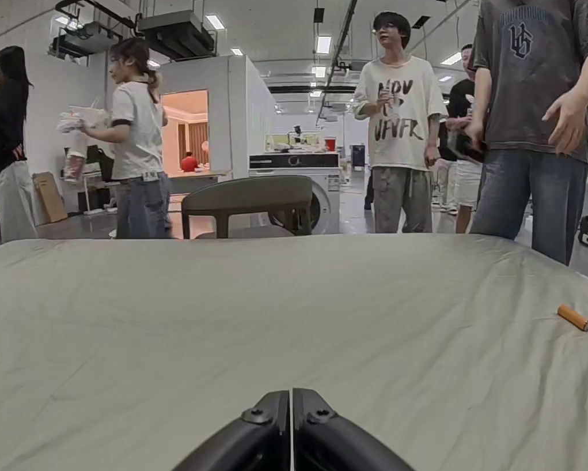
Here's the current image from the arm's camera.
Would the point at (499, 444) be more than 100 mm from the camera in this shot?
A. Yes
B. No
A
Would the point at (296, 172) be more than 4000 mm from the camera in this shot?
A. No
B. Yes
A
Would the point at (327, 263) be more than 1100 mm from the camera in this shot?
A. No
B. Yes
A
Would the point at (496, 131) be more than 450 mm from the camera in this shot?
A. Yes
B. No
A
Would the point at (546, 462) be more than 150 mm from the camera in this shot?
A. Yes
B. No
A
Would the point at (338, 155) be more than 1000 mm from the camera in this shot?
A. Yes
B. No
A
Say how far the point at (292, 339) is from the point at (338, 155).
A. 5056 mm
B. 1779 mm
C. 8523 mm
D. 2999 mm
B
What depth does the camera see the point at (292, 339) at?
A. 111 mm
B. 455 mm
C. 225 mm
B
